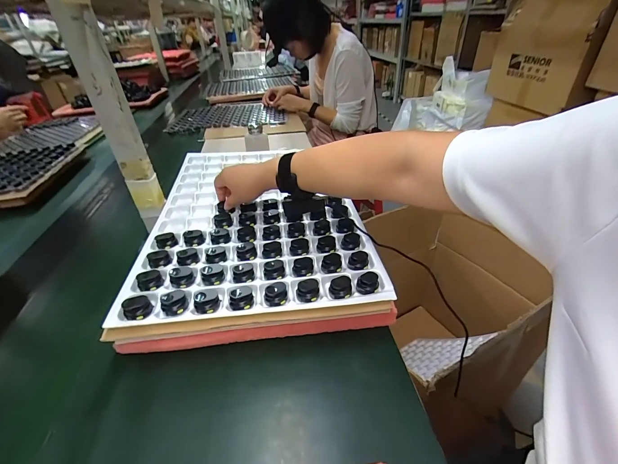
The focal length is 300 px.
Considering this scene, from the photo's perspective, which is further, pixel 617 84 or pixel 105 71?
pixel 617 84

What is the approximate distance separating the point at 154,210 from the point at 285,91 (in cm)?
95.6

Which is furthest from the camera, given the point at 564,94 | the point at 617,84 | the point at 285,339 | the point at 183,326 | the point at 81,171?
the point at 564,94

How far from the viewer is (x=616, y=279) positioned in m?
0.19

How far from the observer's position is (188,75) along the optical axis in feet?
7.92

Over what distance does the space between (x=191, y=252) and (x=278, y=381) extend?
8.58 inches

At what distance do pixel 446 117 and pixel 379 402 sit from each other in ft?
6.61

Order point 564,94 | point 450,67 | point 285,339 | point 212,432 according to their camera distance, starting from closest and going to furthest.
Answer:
point 212,432 → point 285,339 → point 564,94 → point 450,67

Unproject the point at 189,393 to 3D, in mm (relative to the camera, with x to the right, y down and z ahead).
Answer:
(-137, 186, 341)

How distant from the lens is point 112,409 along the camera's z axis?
0.33 metres

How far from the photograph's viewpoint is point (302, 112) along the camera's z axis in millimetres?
1319

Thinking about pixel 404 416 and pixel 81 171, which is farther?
pixel 81 171

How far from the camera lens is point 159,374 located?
1.167 ft

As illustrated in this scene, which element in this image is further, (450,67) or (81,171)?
(450,67)

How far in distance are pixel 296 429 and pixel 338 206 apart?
1.144 ft

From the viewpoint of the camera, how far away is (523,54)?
1389mm

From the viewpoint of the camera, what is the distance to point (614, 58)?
3.696 ft

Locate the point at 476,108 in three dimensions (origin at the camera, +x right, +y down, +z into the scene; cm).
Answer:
(100.9, -74.5, 178.8)

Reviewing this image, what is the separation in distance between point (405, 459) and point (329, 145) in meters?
0.37

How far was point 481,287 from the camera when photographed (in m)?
1.01

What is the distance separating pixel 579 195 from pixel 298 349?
0.34 meters

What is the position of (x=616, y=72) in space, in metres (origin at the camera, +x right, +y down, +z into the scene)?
(1.187, -0.614, 1.143)

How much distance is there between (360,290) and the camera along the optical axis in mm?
399
